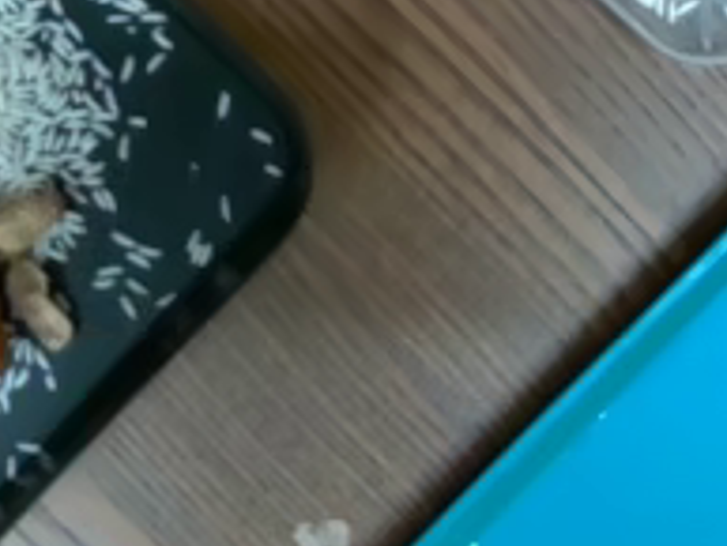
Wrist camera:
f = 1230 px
[INFO] viewer distance to the point at <306, 129> (millimetres): 318
[INFO] camera-to-point at <389, 536> distance (millimetres): 334
[INFO] the point at <668, 468> depth estimate (millimetres): 322
[INFO] Euclidean distance the point at <306, 129> to the point at <446, 532> (millimetres): 111
[INFO] distance camera to the point at <446, 532> (millimetres): 319
[INFO] the point at <32, 122> depth from viewpoint (millimetres): 318
[INFO] the point at <484, 13> depth (millimetres): 311
